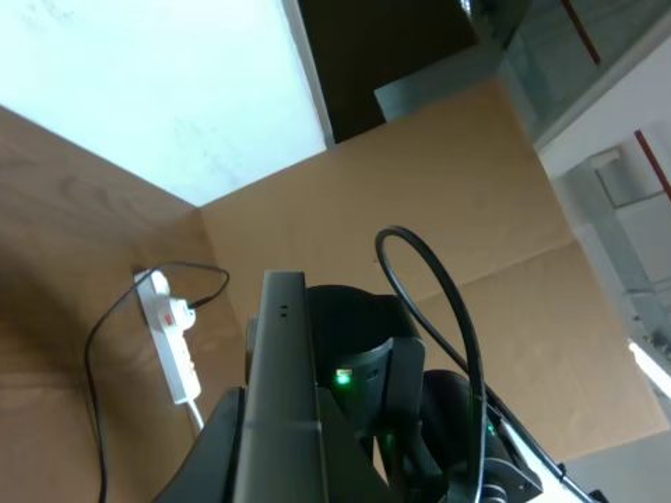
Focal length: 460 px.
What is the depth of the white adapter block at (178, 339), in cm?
70.0
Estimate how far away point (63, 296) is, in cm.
51.7
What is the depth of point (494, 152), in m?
0.979
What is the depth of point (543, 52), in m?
2.751
